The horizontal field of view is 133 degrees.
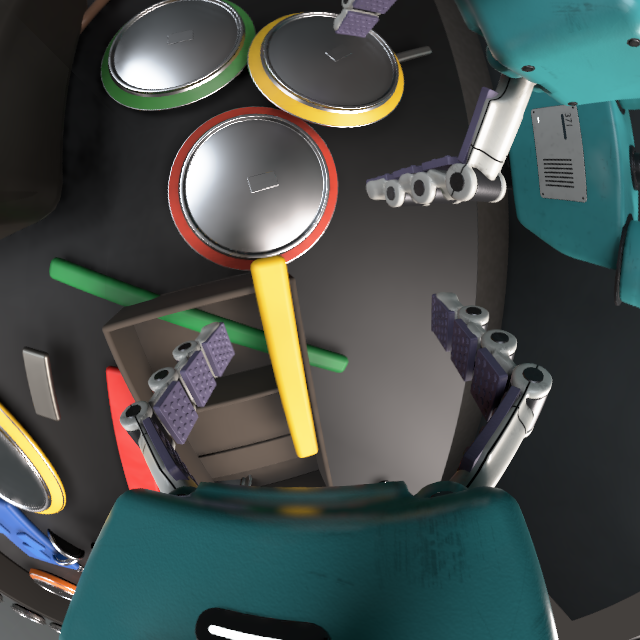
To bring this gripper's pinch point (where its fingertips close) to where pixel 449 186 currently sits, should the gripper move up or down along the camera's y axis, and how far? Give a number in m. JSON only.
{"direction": "up", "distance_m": 0.055}

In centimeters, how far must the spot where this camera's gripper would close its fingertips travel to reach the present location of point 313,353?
14.0

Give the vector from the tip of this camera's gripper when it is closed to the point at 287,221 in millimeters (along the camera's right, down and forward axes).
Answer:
(-32, -88, 77)

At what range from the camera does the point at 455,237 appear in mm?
312

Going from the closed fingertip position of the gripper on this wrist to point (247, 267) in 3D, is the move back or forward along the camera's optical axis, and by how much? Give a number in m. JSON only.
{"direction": "forward", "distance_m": 0.088}

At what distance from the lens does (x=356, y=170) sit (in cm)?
24.7

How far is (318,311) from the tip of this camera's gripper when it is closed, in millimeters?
139

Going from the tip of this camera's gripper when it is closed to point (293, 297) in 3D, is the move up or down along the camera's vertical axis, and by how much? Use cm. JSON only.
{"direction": "up", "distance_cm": 2.0}

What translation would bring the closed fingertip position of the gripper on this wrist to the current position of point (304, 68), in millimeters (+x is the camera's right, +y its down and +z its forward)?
(-17, -219, 16)

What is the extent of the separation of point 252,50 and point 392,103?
0.140 m

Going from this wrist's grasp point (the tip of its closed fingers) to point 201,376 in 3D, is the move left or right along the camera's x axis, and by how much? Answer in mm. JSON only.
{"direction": "left", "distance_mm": 60}

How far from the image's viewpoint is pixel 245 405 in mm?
289

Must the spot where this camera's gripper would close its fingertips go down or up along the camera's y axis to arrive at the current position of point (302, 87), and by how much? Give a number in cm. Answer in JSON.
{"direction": "up", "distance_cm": 19.7}

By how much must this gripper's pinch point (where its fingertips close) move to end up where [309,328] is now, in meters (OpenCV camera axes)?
(-0.015, 0.006, 0.142)

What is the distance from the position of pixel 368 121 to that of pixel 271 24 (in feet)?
0.472

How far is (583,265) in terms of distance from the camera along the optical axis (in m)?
0.987

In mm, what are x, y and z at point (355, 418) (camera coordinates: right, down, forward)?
(49, 136, 360)

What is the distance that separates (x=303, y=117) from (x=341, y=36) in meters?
0.107

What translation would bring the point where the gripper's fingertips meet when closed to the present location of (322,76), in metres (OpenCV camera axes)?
(-0.002, -0.213, 0.022)

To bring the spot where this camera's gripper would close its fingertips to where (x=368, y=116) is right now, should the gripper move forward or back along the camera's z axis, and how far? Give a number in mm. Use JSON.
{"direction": "forward", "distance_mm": 48}
